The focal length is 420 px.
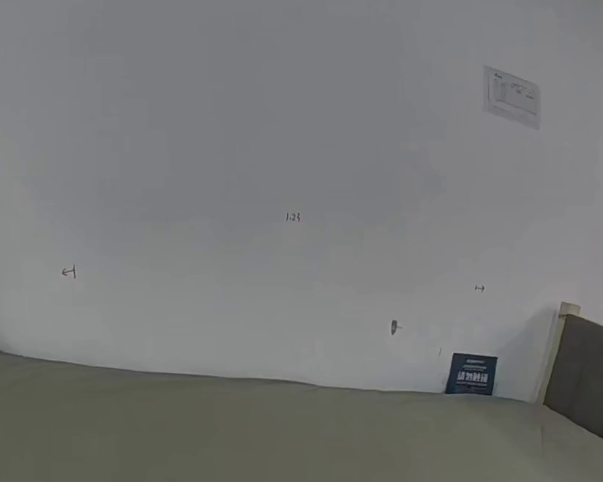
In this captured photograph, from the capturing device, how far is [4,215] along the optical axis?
3.485ft

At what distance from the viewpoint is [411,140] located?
3.978 feet

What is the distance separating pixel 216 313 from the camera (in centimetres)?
114.2

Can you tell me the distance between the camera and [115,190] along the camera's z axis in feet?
3.632

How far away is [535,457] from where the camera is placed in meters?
0.788

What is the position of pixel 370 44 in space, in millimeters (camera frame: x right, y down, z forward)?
(218, -602, 1192)

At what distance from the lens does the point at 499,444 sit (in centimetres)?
85.1

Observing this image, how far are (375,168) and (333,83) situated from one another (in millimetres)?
272

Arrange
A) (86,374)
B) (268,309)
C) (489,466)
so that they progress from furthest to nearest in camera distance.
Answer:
(268,309), (86,374), (489,466)

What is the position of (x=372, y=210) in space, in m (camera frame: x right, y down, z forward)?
(0.201, -0.093, 1.200)

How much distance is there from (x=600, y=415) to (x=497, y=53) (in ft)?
3.709

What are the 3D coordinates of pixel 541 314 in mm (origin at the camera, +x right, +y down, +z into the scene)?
(826, 193, 1276)

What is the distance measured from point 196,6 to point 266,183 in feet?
1.936

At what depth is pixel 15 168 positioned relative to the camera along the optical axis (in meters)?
1.065

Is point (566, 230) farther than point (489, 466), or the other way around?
point (566, 230)

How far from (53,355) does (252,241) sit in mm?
702

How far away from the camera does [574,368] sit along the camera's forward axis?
109.4 cm

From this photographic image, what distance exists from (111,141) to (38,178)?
0.250 metres

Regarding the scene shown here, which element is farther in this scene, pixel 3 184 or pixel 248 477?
pixel 3 184

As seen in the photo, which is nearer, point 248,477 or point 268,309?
point 248,477

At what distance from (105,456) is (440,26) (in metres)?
1.475

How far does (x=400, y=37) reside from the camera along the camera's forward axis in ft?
3.952

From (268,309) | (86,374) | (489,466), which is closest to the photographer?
(489,466)
